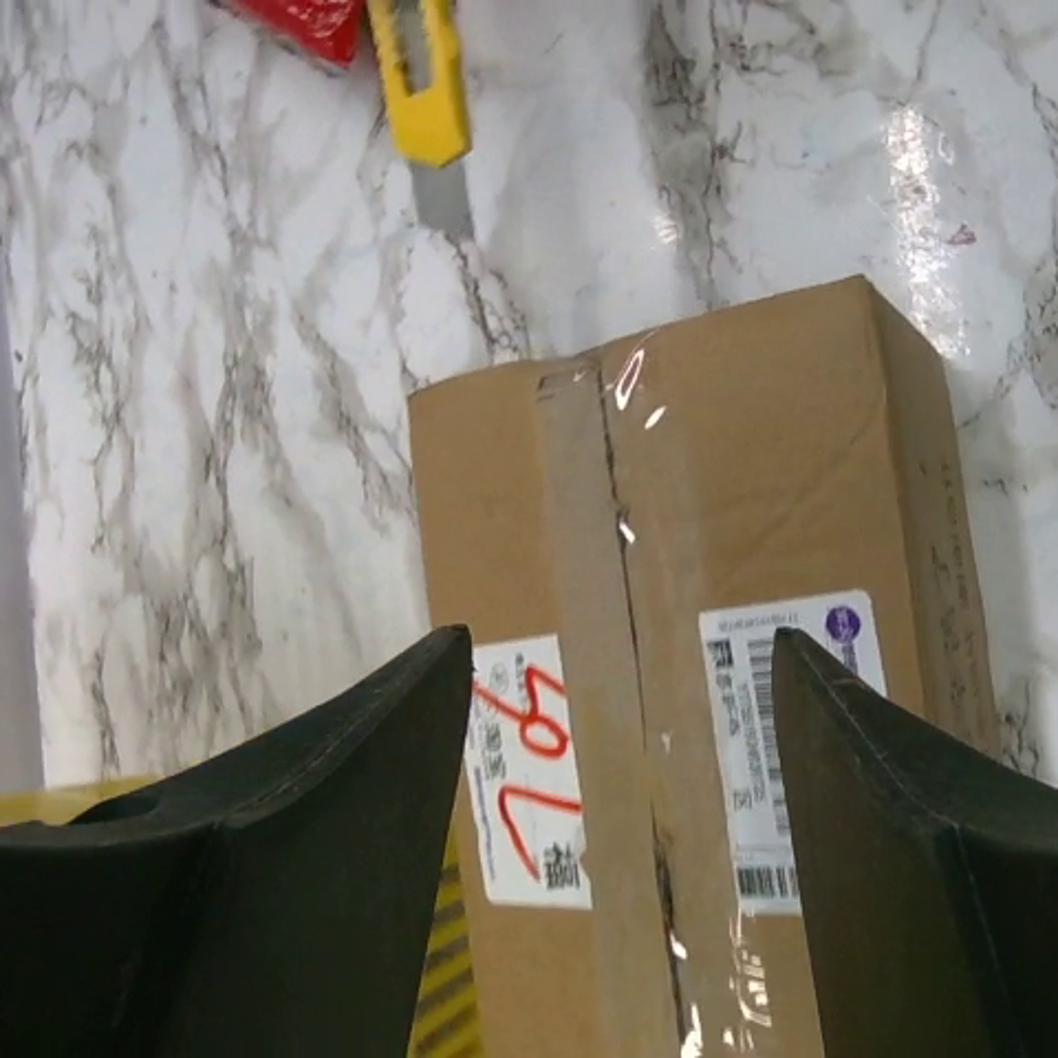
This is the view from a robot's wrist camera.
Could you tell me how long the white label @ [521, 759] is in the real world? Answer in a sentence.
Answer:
The actual length of the white label @ [521, 759] is close to 3.0 in.
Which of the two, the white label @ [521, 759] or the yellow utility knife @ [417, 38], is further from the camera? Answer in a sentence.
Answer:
Between the white label @ [521, 759] and the yellow utility knife @ [417, 38], the more distant from the lens is the white label.
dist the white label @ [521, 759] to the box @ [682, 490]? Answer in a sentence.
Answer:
The segment joining the white label @ [521, 759] and the box @ [682, 490] has a length of 3.6 in.
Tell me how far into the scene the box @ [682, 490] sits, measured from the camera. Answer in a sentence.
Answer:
From the lens, the box @ [682, 490] is about 8.7 in away.
